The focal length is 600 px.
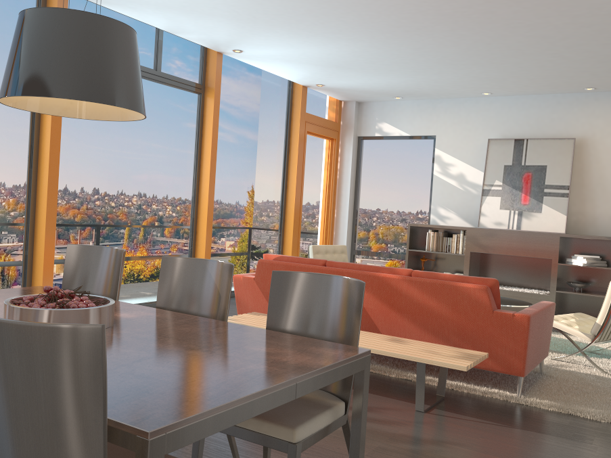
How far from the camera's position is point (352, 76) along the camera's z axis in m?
8.29

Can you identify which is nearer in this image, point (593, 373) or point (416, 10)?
point (593, 373)

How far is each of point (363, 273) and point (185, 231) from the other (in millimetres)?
3396

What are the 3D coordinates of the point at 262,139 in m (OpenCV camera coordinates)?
(-0.61, -1.30, 8.67)

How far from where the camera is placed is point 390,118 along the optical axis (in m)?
9.88

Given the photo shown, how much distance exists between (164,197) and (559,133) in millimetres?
5539

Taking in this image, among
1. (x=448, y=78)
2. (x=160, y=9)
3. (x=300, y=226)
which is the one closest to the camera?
(x=160, y=9)

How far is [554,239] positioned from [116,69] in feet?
22.5

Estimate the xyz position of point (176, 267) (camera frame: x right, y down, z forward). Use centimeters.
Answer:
(-67, 20, 313)

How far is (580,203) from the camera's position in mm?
8312

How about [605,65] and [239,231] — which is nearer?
[605,65]

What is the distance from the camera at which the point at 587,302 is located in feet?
26.6

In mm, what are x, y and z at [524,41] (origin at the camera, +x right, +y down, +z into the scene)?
(2268, -1945, 6170)

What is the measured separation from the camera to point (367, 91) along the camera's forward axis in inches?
363

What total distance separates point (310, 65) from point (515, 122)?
324 cm

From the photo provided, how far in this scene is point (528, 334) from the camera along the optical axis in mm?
4096

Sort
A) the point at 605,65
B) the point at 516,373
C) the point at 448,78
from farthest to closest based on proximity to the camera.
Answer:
the point at 448,78, the point at 605,65, the point at 516,373

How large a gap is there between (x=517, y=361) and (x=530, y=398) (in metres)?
0.29

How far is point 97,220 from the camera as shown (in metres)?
6.34

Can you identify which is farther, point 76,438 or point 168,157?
point 168,157

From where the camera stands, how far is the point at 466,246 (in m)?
8.48

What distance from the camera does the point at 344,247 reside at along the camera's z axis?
311 inches

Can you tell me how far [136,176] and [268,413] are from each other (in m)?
4.98
